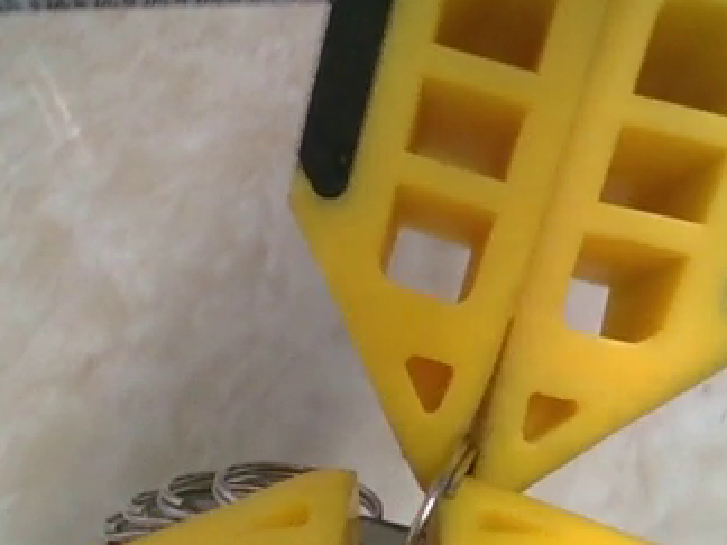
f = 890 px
What is the depth value of point (x=541, y=81)? Measure in inches. A rough figure will do. Reply in plain English. Point (x=541, y=81) sits about 3 inches away.
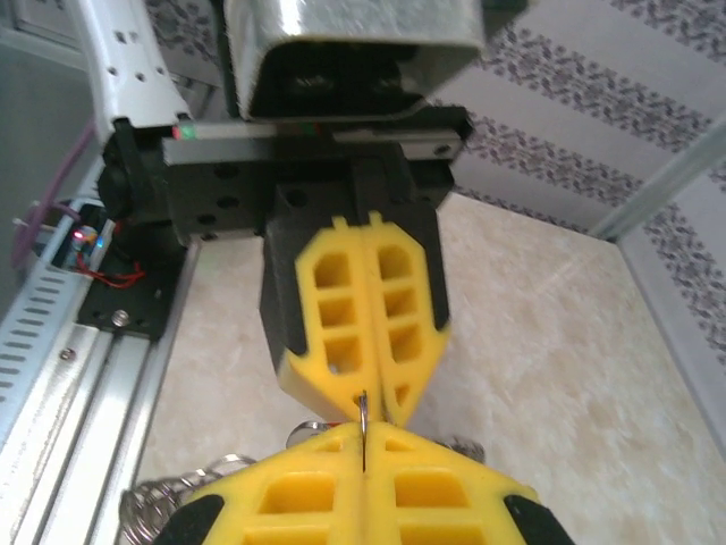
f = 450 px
What is the depth value of point (x=168, y=427)? Measure in inches. A rough figure will do. Reply in plain English. Point (x=168, y=427) sits about 14 inches away.
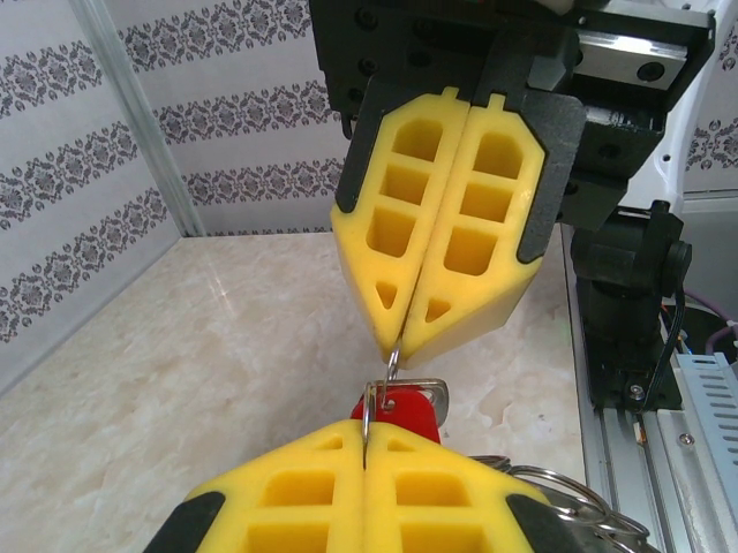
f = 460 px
What is the depth value of point (x=144, y=330)? Measure in inches. A rough figure will do. Reply in plain English. Point (x=144, y=330) sits about 26 inches away.
